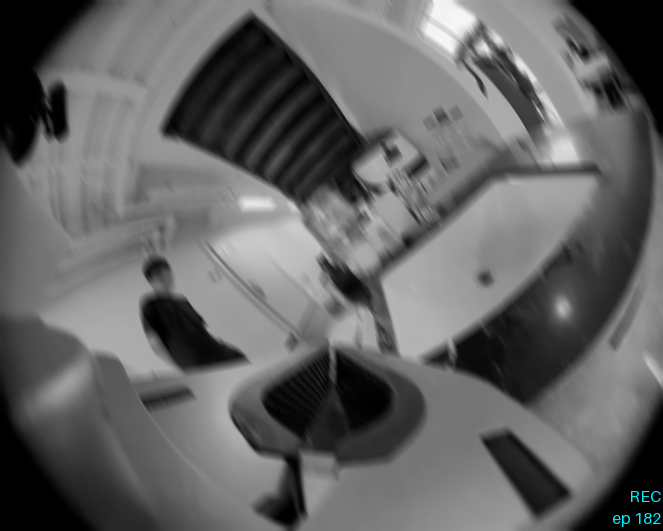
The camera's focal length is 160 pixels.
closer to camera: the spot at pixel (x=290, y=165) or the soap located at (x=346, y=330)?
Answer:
the soap located at (x=346, y=330)
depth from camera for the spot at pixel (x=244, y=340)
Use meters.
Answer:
1.61 meters
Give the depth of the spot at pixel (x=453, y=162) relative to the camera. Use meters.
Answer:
0.65 meters
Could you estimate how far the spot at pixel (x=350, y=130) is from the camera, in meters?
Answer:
1.65 meters
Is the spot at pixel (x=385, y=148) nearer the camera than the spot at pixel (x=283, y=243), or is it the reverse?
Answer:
the spot at pixel (x=385, y=148)
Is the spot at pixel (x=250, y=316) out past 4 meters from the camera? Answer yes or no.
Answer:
no
